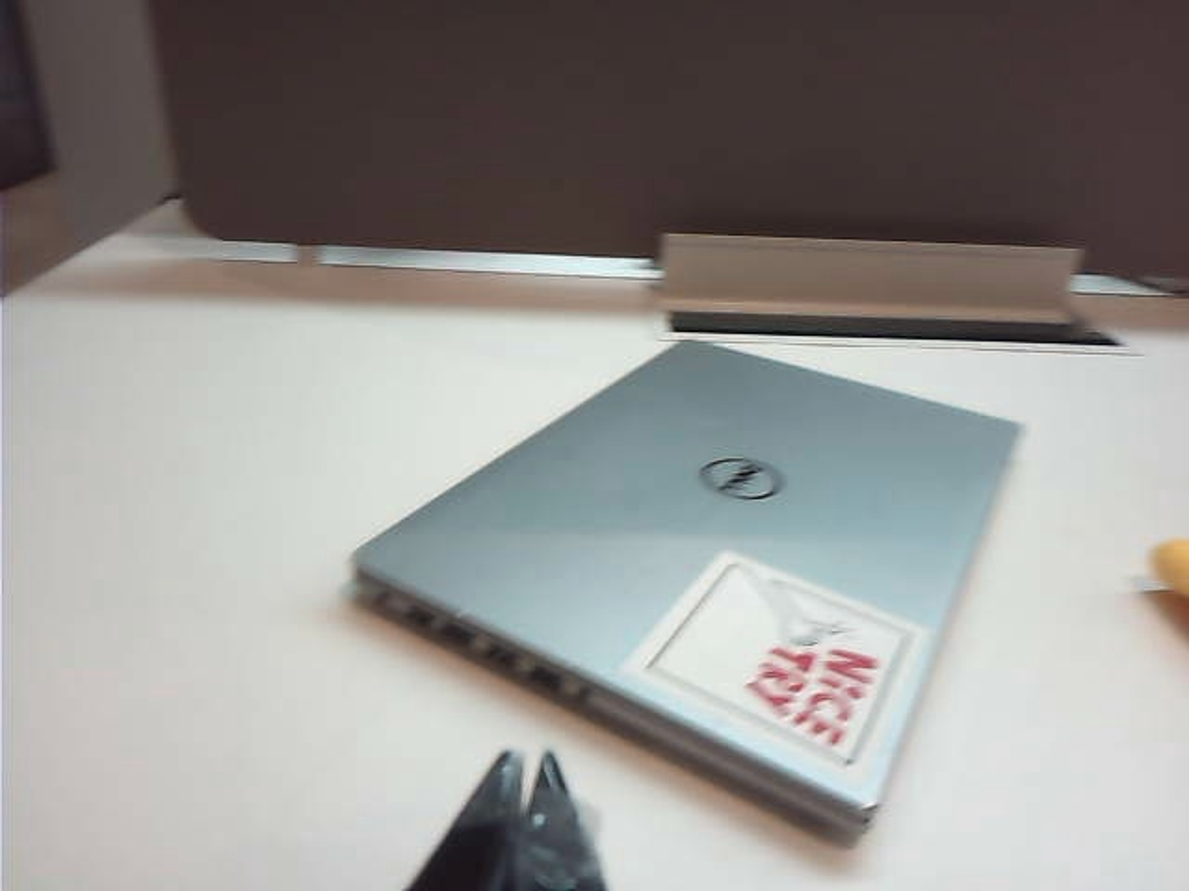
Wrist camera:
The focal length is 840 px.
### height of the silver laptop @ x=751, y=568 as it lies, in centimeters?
2.1 centimeters.

